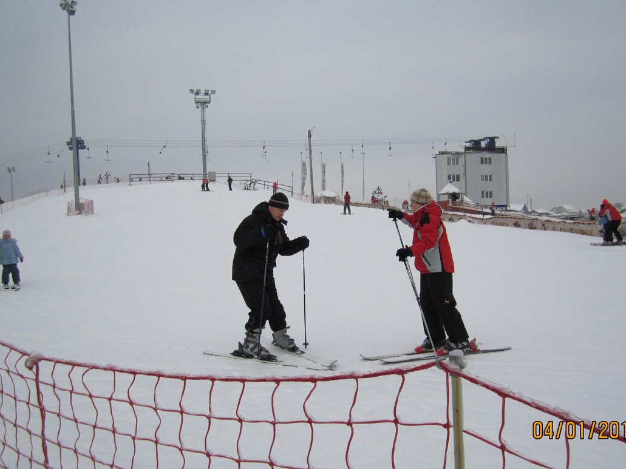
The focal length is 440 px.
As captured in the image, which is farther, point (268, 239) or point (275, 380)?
point (268, 239)

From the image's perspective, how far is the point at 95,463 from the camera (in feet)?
9.66

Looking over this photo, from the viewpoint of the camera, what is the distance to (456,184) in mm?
64464

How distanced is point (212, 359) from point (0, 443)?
2219mm

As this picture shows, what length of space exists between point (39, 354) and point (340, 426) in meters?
2.14

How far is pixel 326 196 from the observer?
43.0 m

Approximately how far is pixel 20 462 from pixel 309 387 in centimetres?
226

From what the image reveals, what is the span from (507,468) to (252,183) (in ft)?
142

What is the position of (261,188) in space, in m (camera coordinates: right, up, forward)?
(-5.25, 4.72, 46.17)

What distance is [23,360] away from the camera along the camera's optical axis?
529 cm

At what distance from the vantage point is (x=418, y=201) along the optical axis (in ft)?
16.8

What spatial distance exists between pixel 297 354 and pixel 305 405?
149 centimetres

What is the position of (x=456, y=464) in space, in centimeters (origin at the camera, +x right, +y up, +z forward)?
(55, -88, 168)

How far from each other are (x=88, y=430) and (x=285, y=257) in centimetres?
1026

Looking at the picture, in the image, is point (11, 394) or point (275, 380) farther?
point (11, 394)

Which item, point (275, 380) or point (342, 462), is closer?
point (275, 380)

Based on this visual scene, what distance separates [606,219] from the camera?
14.4 m

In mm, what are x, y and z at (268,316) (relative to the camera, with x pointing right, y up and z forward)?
(-516, -960, 5220)

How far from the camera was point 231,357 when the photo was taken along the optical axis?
5284 millimetres

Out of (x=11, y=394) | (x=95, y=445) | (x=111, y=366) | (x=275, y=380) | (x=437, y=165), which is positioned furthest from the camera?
(x=437, y=165)

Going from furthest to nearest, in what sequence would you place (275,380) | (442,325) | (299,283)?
(299,283) → (442,325) → (275,380)

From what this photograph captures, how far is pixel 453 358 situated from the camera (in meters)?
1.79

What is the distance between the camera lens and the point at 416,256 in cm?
502
